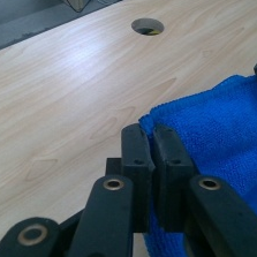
<question>Are the camera and the spot at pixel (202,154) separated by more than 10 centimeters? Answer in JSON.</question>
<answer>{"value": true}</answer>
<question>If you measured straight from the spot at pixel (218,187) to the cloth at (234,124) with a ruler, what would you get in cm? Answer in JSON.</question>
<answer>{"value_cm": 8.3}</answer>
<question>What's the distance from my viewpoint to the cloth at (234,124) in cm? Answer in JSON.</question>
<answer>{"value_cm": 14.1}</answer>
<question>Say how far the spot at pixel (24,168) is from the spot at pixel (202,154). [cm] Answer in JSON.</question>
<answer>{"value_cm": 15.7}</answer>
<question>whats closer to the camera the spot at pixel (24,168) or the spot at pixel (13,222)
Answer in JSON.</question>
<answer>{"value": "spot at pixel (13,222)"}</answer>
<question>How far off is the spot at pixel (154,23) from whoever took this picture in cm? Answer in JSON.</question>
<answer>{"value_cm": 38.2}</answer>
<question>How far into the scene is the spot at pixel (218,187), counting from the camera in cm? Answer in JSON.</question>
<answer>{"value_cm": 6.8}</answer>
